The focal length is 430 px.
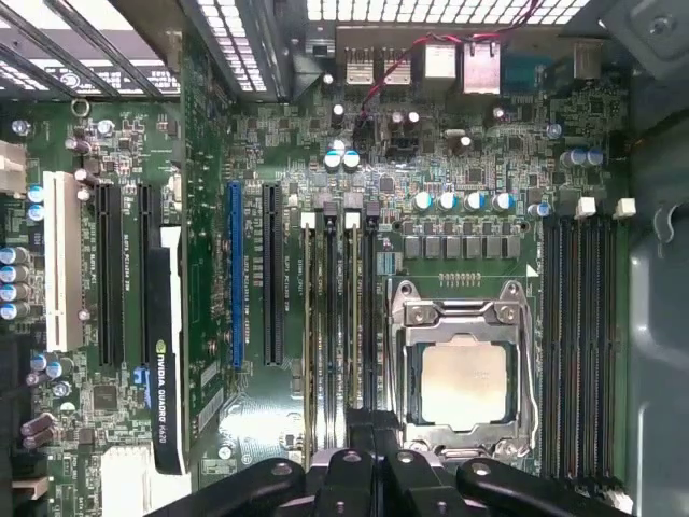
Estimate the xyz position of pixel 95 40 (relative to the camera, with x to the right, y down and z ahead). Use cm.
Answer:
(-9.2, -8.3, 15.6)

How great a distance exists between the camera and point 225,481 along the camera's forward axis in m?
0.100

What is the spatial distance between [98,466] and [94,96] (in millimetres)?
187

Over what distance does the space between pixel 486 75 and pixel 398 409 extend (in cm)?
16.5

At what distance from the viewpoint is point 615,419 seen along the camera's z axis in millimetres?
223

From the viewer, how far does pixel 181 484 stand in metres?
0.210

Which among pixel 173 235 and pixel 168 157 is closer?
pixel 173 235

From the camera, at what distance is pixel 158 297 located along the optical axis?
0.148 metres

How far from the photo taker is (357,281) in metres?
0.218

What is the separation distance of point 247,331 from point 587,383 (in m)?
0.179

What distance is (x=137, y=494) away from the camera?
0.208m

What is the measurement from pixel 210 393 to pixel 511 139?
19.0cm

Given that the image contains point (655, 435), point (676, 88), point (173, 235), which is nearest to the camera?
point (173, 235)

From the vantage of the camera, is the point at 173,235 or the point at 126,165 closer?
the point at 173,235

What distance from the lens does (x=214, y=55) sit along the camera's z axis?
0.165 metres

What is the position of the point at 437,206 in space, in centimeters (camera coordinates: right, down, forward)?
(4.9, -3.0, 22.0)

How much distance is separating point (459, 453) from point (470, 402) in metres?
0.027

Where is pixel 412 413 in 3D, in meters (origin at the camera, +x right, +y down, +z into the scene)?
(0.036, 0.075, 0.216)

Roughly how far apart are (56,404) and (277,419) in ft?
0.370

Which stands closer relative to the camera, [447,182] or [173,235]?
[173,235]

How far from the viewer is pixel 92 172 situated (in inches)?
8.28

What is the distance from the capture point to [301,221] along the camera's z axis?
0.655 feet

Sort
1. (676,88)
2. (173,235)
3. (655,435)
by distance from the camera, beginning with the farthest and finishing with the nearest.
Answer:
(655,435) > (676,88) > (173,235)
